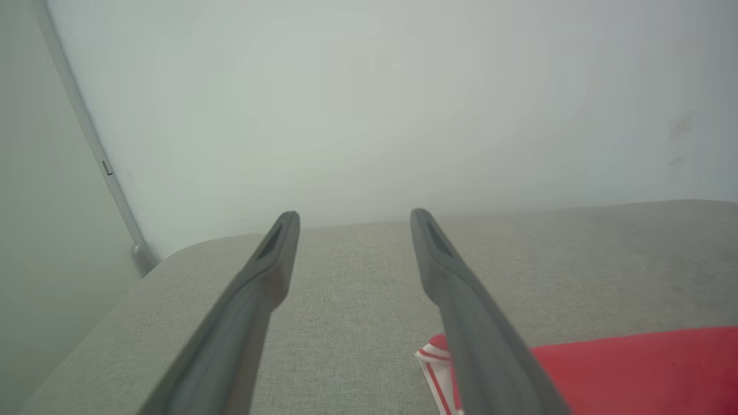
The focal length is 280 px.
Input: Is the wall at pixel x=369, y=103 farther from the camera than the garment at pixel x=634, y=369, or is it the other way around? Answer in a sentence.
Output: Of the wall at pixel x=369, y=103 and the garment at pixel x=634, y=369, the one with the larger depth is the wall.
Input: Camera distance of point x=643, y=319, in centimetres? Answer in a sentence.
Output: Measured from the camera, point x=643, y=319 is 26.8 centimetres away.
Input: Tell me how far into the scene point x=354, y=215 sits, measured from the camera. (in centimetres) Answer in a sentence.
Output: From where the picture was taken, point x=354, y=215 is about 72.3 centimetres away.
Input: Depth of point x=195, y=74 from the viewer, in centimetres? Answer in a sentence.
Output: From where the picture was taken, point x=195, y=74 is about 58.4 centimetres away.
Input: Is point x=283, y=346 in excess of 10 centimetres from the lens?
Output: yep
